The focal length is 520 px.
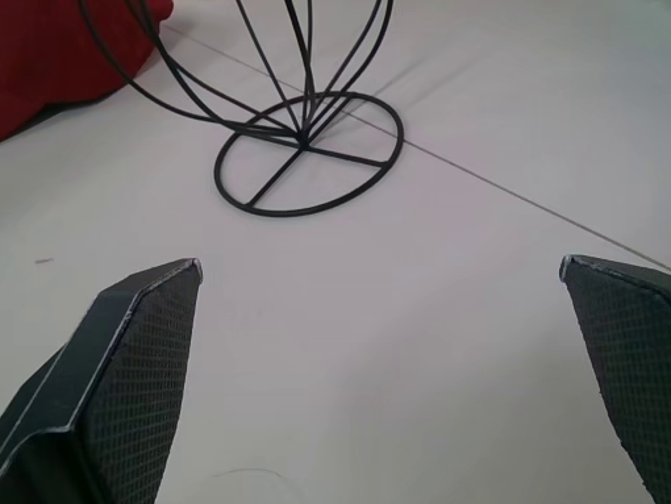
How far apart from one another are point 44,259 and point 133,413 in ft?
0.99

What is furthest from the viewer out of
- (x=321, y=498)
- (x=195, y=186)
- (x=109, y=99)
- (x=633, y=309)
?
(x=109, y=99)

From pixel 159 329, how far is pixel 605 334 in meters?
0.07

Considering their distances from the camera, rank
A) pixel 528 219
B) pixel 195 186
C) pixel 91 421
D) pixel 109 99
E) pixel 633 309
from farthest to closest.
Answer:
pixel 109 99, pixel 195 186, pixel 528 219, pixel 633 309, pixel 91 421

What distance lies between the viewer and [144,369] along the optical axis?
0.07 metres

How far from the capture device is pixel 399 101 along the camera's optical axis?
13.74 inches

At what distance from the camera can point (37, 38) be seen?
41.9cm

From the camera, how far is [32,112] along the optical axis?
1.450 feet

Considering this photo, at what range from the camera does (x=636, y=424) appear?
8.2 centimetres

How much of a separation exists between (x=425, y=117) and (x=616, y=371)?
0.873 feet

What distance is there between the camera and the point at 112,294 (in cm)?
7.7

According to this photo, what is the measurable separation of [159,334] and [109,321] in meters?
0.01

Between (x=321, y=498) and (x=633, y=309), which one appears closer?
(x=633, y=309)

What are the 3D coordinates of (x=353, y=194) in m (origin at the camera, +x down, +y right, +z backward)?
(-0.033, 0.010, -0.295)

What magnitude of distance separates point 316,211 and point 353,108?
0.324 feet

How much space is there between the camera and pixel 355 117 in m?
0.35

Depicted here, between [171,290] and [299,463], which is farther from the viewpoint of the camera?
[299,463]

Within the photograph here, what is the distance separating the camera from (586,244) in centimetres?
23.5

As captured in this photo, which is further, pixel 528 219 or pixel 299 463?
pixel 528 219

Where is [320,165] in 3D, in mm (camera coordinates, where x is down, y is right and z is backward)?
(-54, -9, -323)

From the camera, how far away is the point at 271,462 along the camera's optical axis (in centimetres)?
19.6

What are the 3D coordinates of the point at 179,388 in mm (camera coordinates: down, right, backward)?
(23, -26, -86)
